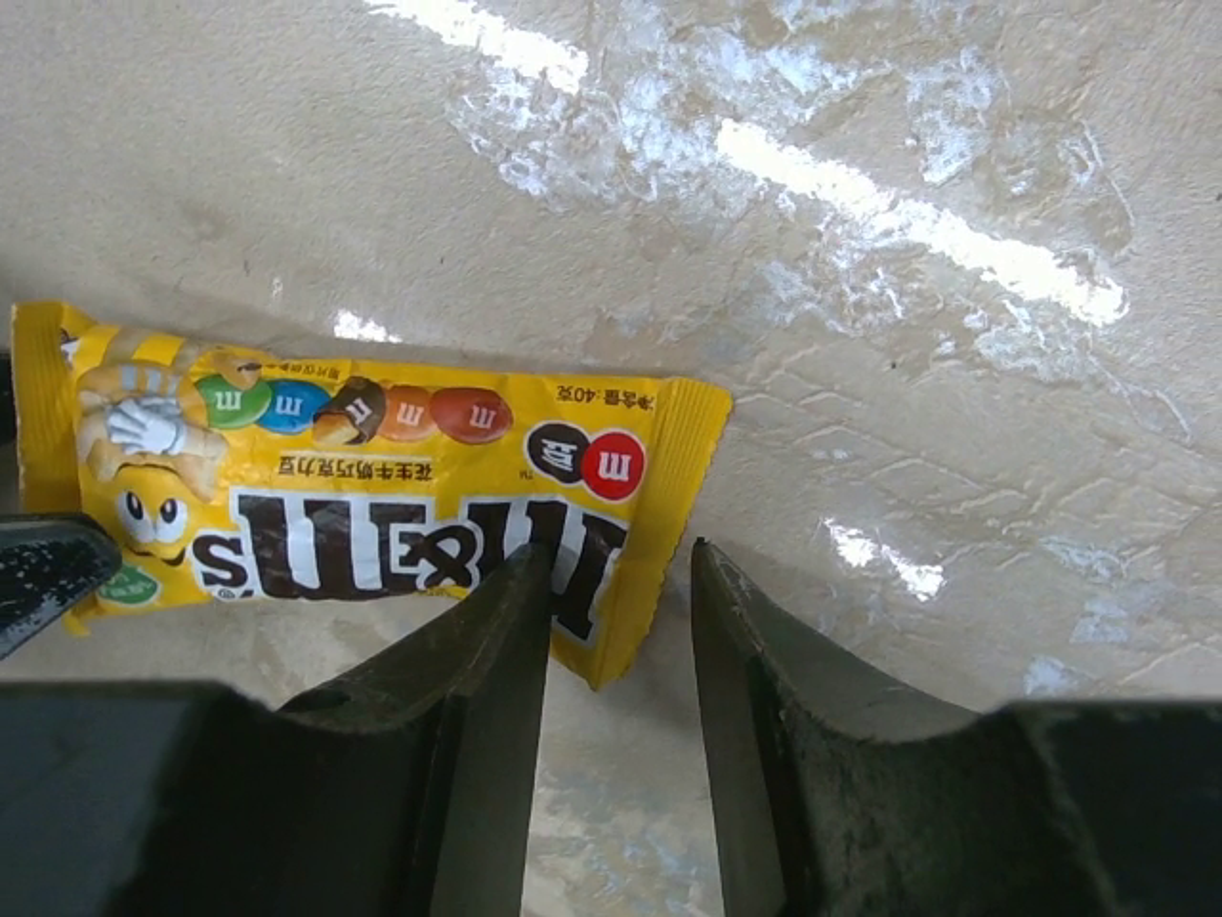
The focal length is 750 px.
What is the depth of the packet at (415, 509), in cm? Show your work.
Real span ~ 12.1 cm
Edges: (21, 461), (677, 541)
Span in the image = sqrt((677 - 21)**2 + (541 - 461)**2) = 661 px
Depth = focal length * real span / span in the image = 750 * 12.1 / 661 = 13.7 cm
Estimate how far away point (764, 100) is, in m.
0.133
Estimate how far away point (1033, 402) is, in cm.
14.1
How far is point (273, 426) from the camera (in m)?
0.131
